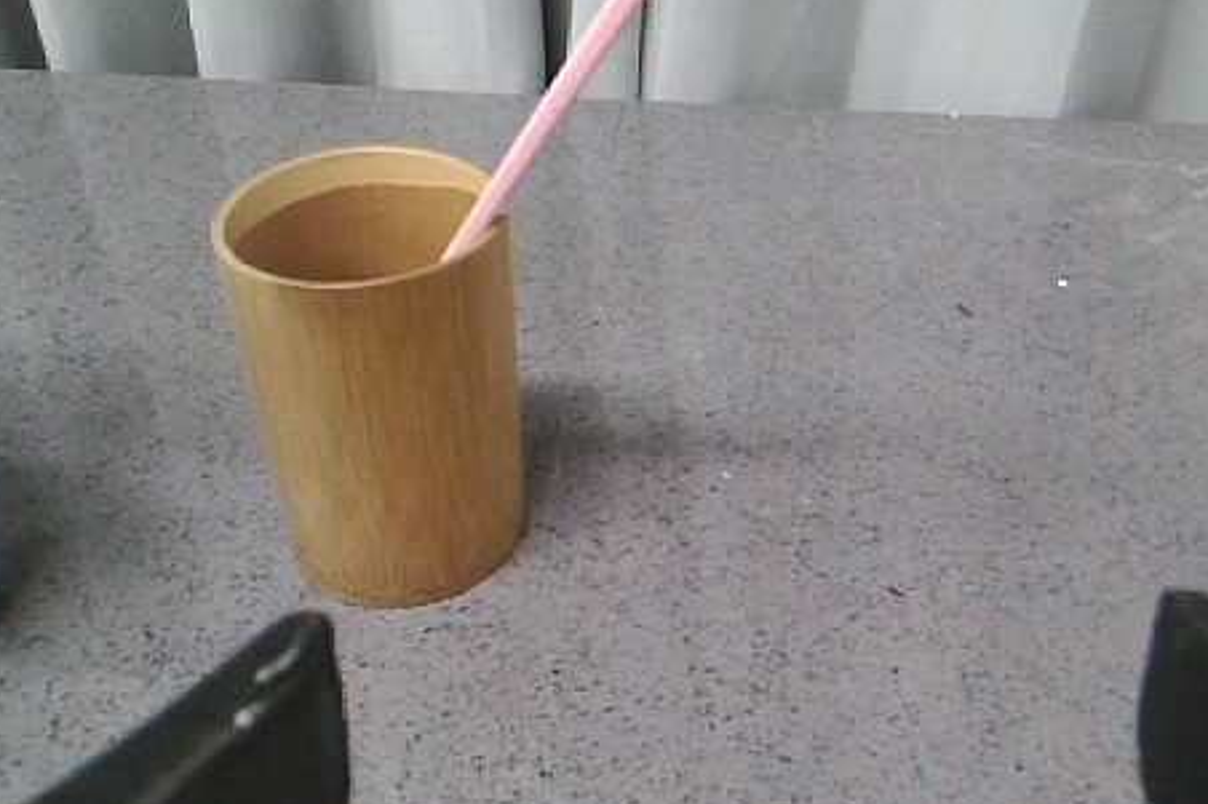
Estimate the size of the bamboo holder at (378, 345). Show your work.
Physical size ≈ 14.6 cm
Opposite edges: (338, 149), (454, 594)
Size in pixels = √((454 - 338)² + (594 - 149)²) = 460 px
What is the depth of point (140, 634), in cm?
41.6
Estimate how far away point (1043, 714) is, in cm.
40.7
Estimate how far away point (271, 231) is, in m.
0.40
